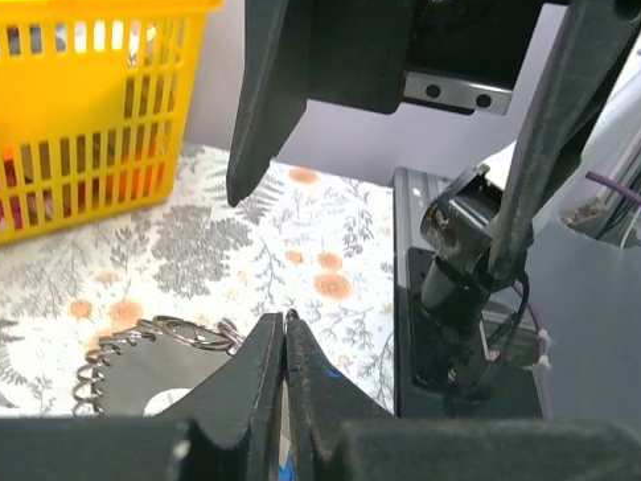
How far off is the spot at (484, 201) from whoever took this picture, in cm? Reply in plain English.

The distance from the camera to the spot at (484, 201) is 44 cm.

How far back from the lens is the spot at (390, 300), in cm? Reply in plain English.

Seen from the camera, the spot at (390, 300) lies at a depth of 53 cm.

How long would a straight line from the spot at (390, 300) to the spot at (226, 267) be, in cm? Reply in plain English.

Taking depth into account, the spot at (390, 300) and the spot at (226, 267) are 17 cm apart.

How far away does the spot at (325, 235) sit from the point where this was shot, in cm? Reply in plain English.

The spot at (325, 235) lies at roughly 60 cm from the camera.

